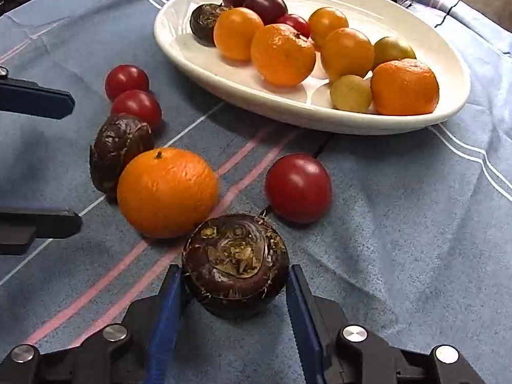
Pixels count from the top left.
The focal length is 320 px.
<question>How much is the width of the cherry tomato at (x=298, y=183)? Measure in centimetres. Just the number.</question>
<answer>3.0</answer>
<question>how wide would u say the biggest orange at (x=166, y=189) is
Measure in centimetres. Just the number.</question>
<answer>4.4</answer>
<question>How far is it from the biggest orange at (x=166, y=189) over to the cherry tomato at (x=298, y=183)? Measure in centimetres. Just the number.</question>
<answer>5.6</answer>
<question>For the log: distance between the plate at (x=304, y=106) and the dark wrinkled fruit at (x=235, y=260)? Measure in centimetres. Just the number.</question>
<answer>8.1</answer>
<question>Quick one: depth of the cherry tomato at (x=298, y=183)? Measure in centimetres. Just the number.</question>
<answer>13.7</answer>
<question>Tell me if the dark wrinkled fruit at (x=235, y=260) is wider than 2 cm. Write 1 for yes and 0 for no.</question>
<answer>1</answer>
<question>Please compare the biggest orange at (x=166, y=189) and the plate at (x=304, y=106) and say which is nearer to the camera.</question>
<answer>biggest orange</answer>
